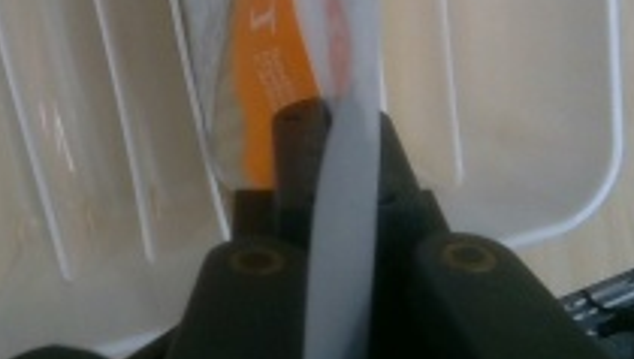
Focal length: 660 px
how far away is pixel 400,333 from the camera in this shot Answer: 0.078m.
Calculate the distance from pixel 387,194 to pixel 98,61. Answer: 0.184m.
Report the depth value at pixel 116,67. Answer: 0.242m.
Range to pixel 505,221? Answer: 0.222m.
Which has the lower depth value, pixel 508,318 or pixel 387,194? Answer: Pixel 508,318.
